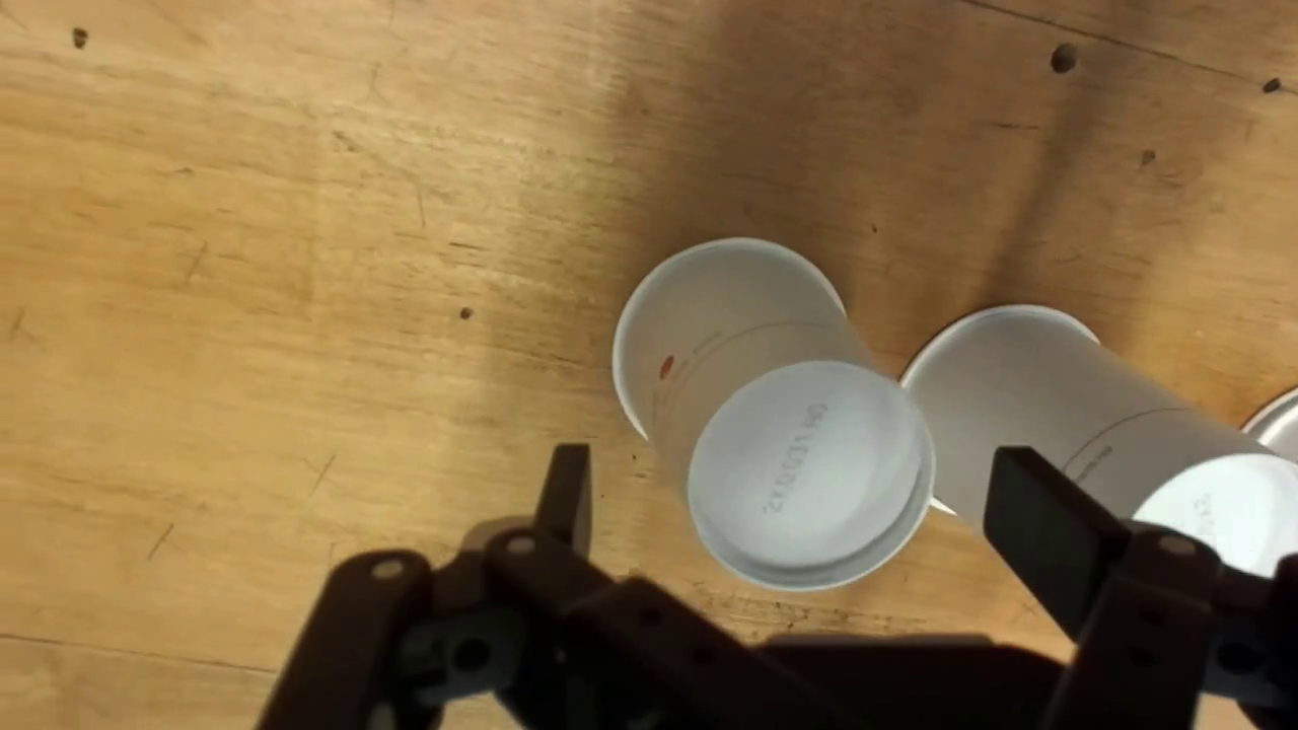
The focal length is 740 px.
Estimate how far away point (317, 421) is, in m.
0.274
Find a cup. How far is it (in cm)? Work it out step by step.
Location: (786, 434)
Edges: (668, 475), (868, 355)
Size in pixels = √((868 - 668)² + (475 - 355)²) = 233 px
Real size ≈ 5.8 cm
Depth = focal length × real size / size in pixels = 740 × 5.8 / 233 = 18.4 cm
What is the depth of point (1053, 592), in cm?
13.4
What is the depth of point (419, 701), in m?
0.107
